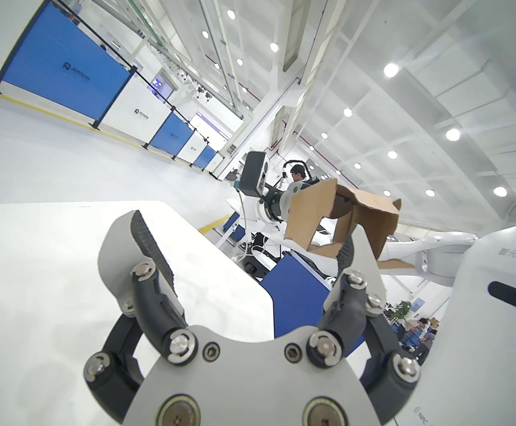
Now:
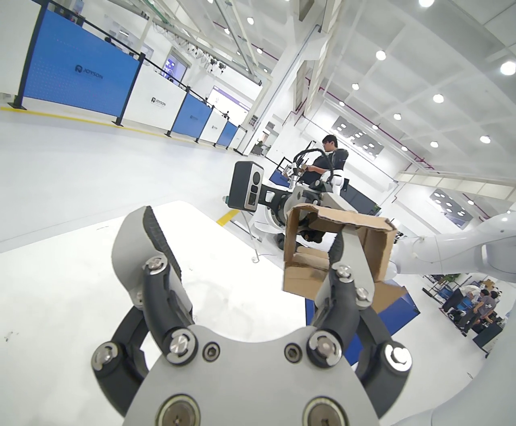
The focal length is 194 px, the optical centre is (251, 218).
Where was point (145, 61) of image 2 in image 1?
[135, 74]
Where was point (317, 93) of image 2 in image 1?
[291, 136]
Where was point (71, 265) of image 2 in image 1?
[53, 234]
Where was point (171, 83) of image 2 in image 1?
[158, 99]
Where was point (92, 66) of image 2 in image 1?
[80, 67]
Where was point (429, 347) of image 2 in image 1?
hidden
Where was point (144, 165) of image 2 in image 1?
[116, 171]
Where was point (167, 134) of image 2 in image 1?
[144, 147]
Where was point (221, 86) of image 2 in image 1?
[205, 113]
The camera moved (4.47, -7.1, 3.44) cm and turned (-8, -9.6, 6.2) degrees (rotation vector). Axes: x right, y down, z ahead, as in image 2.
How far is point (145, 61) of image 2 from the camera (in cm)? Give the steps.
Match in image 1: (135, 74)
Lens distortion: too large to triangulate
Depth ≈ 286.1 cm
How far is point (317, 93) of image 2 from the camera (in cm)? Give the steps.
Match in image 1: (291, 136)
Lens distortion: small
Without the rotation = (291, 136) rotated by (8, 9.6, -6.2) degrees = (319, 90)
Disparity in y = 90 - 93 = -3 px, too small to triangulate
Depth ≈ 672.6 cm
